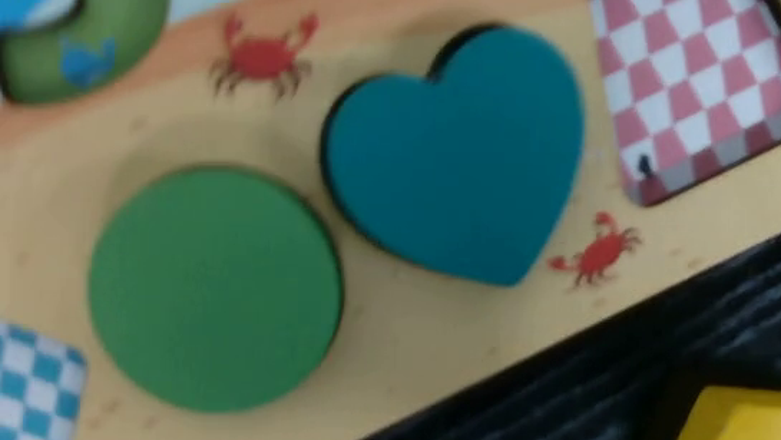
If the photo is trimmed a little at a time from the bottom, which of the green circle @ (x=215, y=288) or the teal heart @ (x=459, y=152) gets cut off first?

The green circle.

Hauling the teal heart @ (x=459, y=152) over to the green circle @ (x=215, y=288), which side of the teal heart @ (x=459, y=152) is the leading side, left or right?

Left.

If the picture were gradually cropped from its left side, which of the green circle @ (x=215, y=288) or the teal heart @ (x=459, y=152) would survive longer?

The teal heart.

